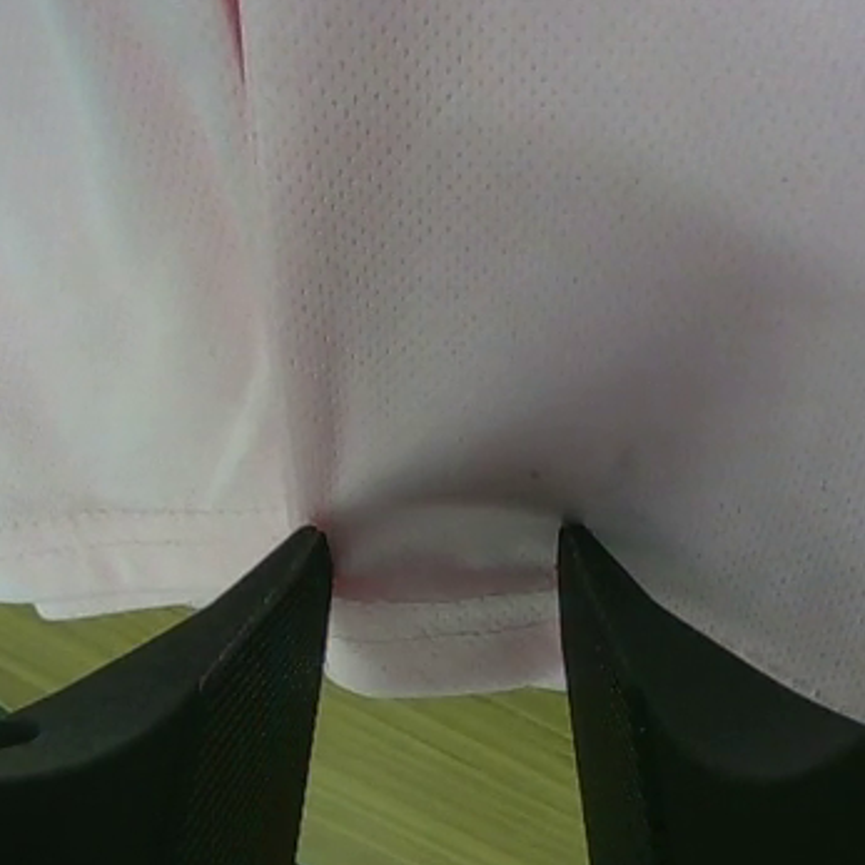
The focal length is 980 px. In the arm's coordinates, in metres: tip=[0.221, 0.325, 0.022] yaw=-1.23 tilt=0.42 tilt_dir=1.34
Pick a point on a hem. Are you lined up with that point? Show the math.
Hem: at (439, 544)
Going straight down, the gripper lands at: (459, 510)
Offset right in the picture ≈ -0.004 m
Offset up in the picture ≈ -0.008 m
Picture right, in the arm's axes = (cos(yaw), sin(yaw)) = (cos(-1.23), sin(-1.23)) = (0.334, -0.942)
Picture up, in the arm's axes = (-sin(yaw), cos(yaw)) = (0.942, 0.334)
Move = offset right · picture right + offset up · picture up = -0.004 · (0.334, -0.942) + (-0.008) · (0.942, 0.334) = (-0.009, 0.001) m
New position = tip + move = (0.221, 0.325) + (-0.009, 0.001) = (0.212, 0.326) m
Length of the move = √((-0.009)² + 0.001²) = 0.009 m
Lined up (within 0.02 m)? 0.009 < 0.02, so yes
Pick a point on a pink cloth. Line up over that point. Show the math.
Pink cloth: at (671, 140)
Going straight down, the gripper lands at: (459, 510)
Offset right in the picture ≈ 0.025 m
Offset up in the picture ≈ 0.060 m
Picture right, in the arm's axes = (cos(yaw), sin(yaw)) = (cos(-1.23), sin(-1.23)) = (0.334, -0.942)
Picture up, in the arm's axes = (-sin(yaw), cos(yaw)) = (0.942, 0.334)
Move = offset right · picture right + offset up · picture up = 0.025 · (0.334, -0.942) + 0.060 · (0.942, 0.334) = (0.065, -0.004) m
New position = tip + move = (0.221, 0.325) + (0.065, -0.004) = (0.286, 0.321) m
Length of the move = √(0.065² + (-0.004)²) = 0.065 m
Already lined up (within 0.02 m)? 0.065 ≥ 0.02, so no
